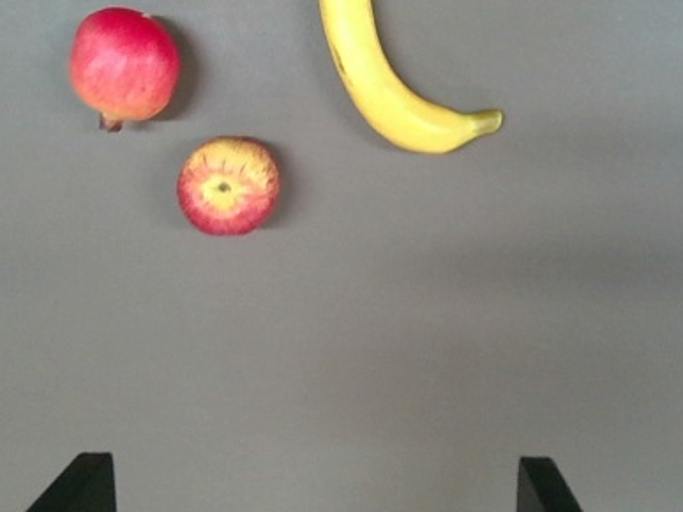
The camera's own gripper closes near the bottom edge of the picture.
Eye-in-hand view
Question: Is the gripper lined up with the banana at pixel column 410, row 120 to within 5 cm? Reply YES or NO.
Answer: NO.

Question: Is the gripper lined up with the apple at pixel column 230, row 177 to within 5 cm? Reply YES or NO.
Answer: NO.

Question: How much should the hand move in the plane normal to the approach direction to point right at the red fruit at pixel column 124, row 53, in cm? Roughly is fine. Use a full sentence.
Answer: The alignment correction needed for the red fruit at pixel column 124, row 53 in the gripper frame is 15 cm to the left and 16 cm up.

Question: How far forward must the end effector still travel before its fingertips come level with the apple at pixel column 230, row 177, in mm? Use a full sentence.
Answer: Along the gripper's pointing direction, the apple at pixel column 230, row 177 lies ahead of the fingertips by 326 mm.

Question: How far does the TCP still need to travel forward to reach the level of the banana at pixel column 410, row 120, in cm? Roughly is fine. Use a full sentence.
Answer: Along the tool axis, the banana at pixel column 410, row 120 sits beyond the tool tip by 34 cm.

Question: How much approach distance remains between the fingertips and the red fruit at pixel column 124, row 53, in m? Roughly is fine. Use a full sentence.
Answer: Measured along the approach axis, the fingertips are short of the red fruit at pixel column 124, row 53 by 0.31 m.

